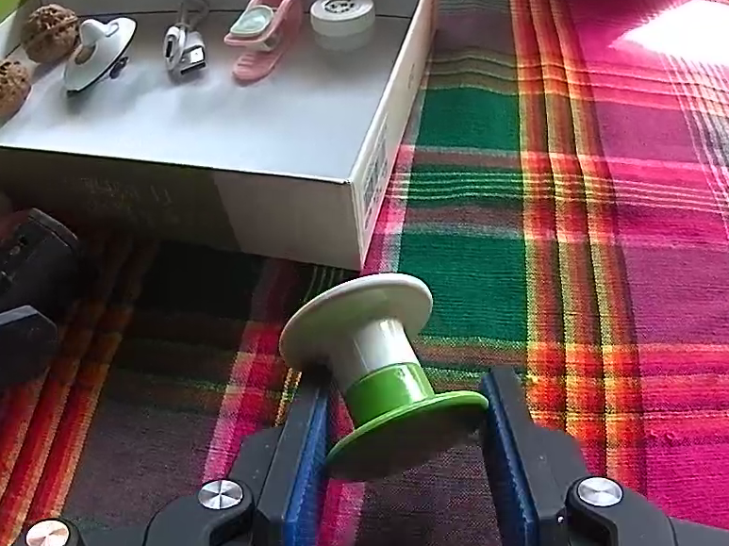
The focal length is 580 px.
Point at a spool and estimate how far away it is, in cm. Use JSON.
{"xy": [360, 326], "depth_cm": 11.3}
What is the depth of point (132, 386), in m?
0.142
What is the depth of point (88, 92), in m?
0.231
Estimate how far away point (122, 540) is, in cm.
7.1
